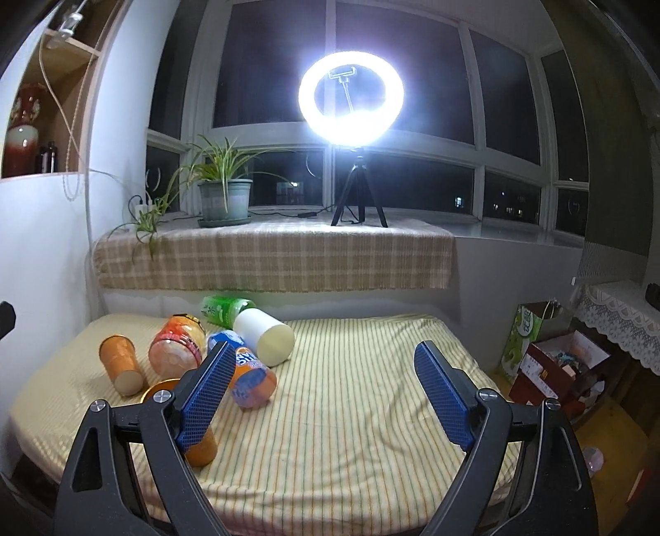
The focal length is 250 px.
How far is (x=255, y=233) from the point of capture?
503 mm

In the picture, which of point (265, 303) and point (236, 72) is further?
point (236, 72)

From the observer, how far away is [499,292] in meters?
0.585

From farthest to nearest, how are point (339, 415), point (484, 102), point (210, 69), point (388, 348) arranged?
point (484, 102)
point (210, 69)
point (388, 348)
point (339, 415)

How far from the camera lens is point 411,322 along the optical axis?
510 millimetres

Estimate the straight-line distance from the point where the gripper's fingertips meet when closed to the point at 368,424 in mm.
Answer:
212

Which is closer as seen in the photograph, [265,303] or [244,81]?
[265,303]

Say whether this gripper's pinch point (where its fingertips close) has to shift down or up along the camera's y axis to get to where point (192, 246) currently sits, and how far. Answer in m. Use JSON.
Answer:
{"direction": "up", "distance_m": 0.096}

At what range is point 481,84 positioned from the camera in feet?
3.372

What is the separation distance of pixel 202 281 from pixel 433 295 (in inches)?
21.21

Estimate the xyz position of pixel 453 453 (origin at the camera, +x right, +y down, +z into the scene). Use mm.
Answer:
(146, 204, 207)

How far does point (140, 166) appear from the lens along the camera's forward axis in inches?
26.07

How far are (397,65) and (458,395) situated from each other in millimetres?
1599

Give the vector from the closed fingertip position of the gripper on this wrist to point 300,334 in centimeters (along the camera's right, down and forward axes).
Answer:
(-5.0, 8.1, 35.4)

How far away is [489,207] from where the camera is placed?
4.228 feet

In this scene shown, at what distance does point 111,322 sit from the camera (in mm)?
460

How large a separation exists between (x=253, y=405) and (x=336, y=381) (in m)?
0.129

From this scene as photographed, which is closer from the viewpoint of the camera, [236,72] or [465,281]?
[465,281]

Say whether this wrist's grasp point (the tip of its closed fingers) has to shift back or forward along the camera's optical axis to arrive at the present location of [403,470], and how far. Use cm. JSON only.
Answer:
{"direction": "forward", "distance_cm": 7.0}

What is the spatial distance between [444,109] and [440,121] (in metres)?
0.091

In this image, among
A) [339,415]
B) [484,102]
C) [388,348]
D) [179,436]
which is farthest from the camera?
[484,102]

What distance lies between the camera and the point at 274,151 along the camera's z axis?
1165mm

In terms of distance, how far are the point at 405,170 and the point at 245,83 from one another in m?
0.987

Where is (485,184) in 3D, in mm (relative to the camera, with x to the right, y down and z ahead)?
(966, -539, 1243)

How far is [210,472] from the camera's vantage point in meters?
0.186

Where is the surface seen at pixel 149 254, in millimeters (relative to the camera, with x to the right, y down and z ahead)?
(-416, -46, 495)

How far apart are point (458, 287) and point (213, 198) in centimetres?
64.8
